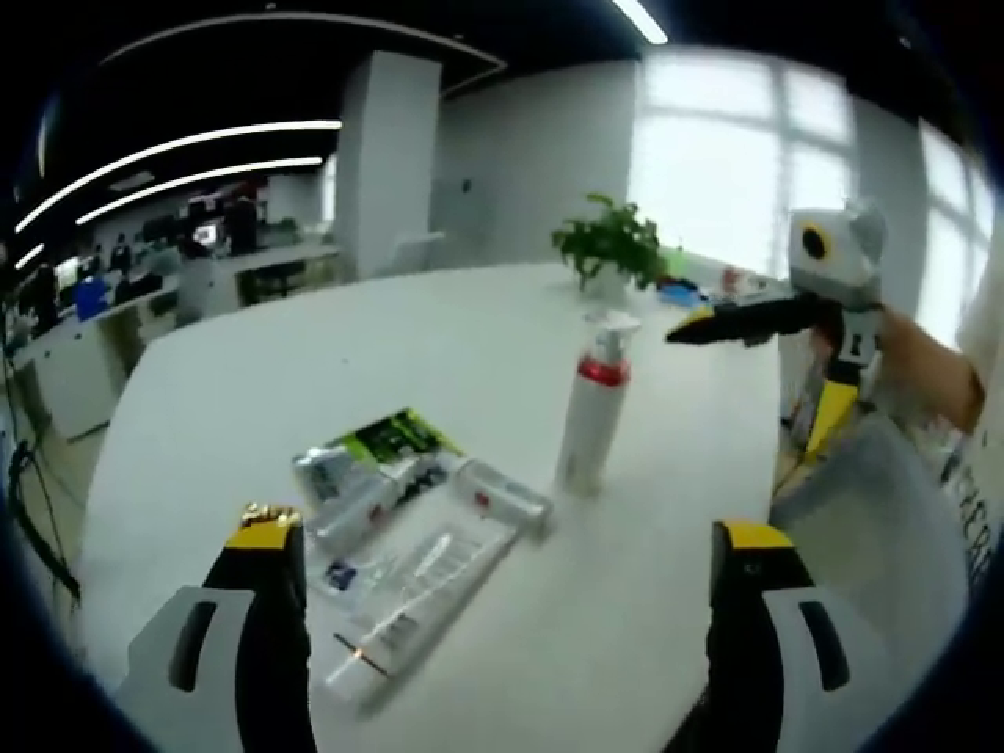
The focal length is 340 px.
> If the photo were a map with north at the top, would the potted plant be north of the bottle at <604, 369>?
yes
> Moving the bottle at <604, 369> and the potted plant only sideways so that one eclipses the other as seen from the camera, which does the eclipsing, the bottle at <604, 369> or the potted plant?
the bottle
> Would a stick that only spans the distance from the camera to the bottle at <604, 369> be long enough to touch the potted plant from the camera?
no
